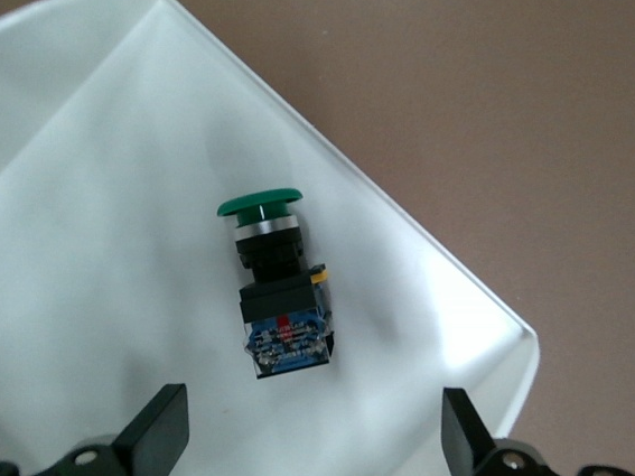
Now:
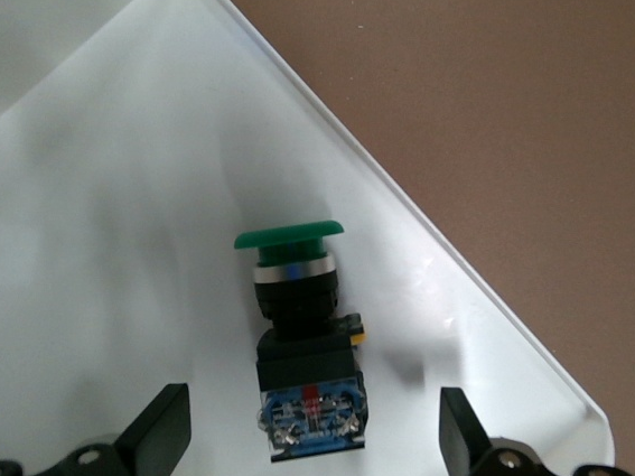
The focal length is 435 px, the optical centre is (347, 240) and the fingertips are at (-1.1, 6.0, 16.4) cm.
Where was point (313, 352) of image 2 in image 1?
[282, 289]
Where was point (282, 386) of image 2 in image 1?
[261, 318]
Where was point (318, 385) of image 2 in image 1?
[288, 315]
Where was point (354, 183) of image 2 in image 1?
[314, 160]
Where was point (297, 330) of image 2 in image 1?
[269, 274]
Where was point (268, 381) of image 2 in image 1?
[249, 315]
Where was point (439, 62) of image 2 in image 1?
[395, 56]
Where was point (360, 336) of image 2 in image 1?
[319, 275]
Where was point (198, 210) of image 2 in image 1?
[192, 192]
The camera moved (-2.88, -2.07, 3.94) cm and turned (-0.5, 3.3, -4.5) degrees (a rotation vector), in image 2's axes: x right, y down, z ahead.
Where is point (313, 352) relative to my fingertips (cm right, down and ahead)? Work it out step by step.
In image 1: (282, 289)
Lens distortion: small
Corrected for the turn = (282, 289) rotated by (0.5, -3.3, 4.5) degrees = (253, 279)
Disparity in y = 279 − 352 = -73 px
Pixels from centre = 279 − 240 = 39 px
Depth = (focal length × move down − pixels from centre × move ahead) ÷ disparity = (435 × (-2.07) − 39 × 3.94) ÷ (-73) = (-900.45 − 153.66) ÷ (-73) = -1054.11 ÷ (-73) = 14.4 cm
Right of the camera = (x − centre x) × depth ÷ focal length = (313 − 347) × 14.4 ÷ 435 = -1.1 cm
Down from the camera = (y − centre y) × depth ÷ focal length = (352 − 240) × 14.4 ÷ 435 = 3.7 cm
From the fingertips = (right, down, depth) − fingertips = (-1.1, 3.7, 14.4) − (-1.1, 6.0, 16.4) = (0.0, -2.3, -2.0) cm
Between the fingers? no
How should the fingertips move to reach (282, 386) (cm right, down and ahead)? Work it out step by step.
In image 1: (261, 318)
Lens distortion: small
Corrected for the turn = (261, 318) rotated by (0.5, -3.3, 4.5) degrees = (229, 307)
Disparity in y = 307 − 386 = -79 px
Pixels from centre = 307 − 240 = 67 px
Depth = (focal length × move down − pixels from centre × move ahead) ÷ disparity = (435 × (-2.07) − 67 × 3.94) ÷ (-79) = (-900.45 − 263.98) ÷ (-79) = -1164.43 ÷ (-79) = 14.7 cm
Right of the camera = (x − centre x) × depth ÷ focal length = (282 − 347) × 14.7 ÷ 435 = -2.2 cm
Down from the camera = (y − centre y) × depth ÷ focal length = (386 − 240) × 14.7 ÷ 435 = 4.9 cm
From the fingertips = (right, down, depth) − fingertips = (-2.2, 4.9, 14.7) − (-1.1, 6.0, 16.4) = (-1.1, -1.1, -1.7) cm
Between the fingers? maybe
